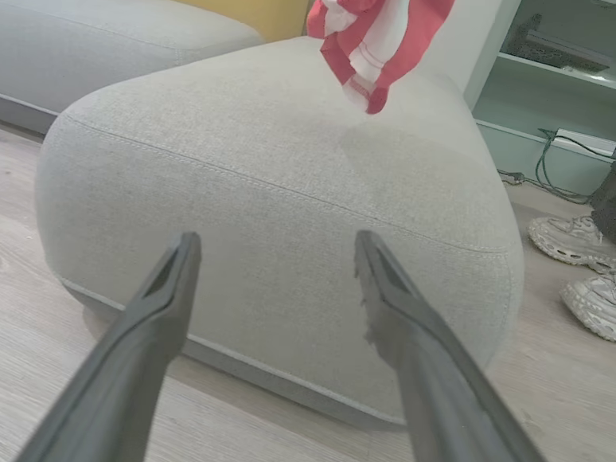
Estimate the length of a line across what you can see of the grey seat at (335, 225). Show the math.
True size ≈ 55.7 cm
Edges: (64, 112), (520, 303)
Size in pixels = √((520 − 64)² + (303 − 112)²) = 494 px
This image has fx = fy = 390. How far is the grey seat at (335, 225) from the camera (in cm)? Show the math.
Depth = focal length × true size / size in pixels = 390 × 55.7 / 494 = 44.0 cm
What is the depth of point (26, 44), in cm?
94.1
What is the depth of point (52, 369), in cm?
54.6
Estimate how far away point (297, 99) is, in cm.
54.2
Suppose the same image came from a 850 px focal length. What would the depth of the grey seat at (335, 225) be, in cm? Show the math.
Depth = focal length × true size / size in pixels = 850 × 55.7 / 494 = 95.8 cm
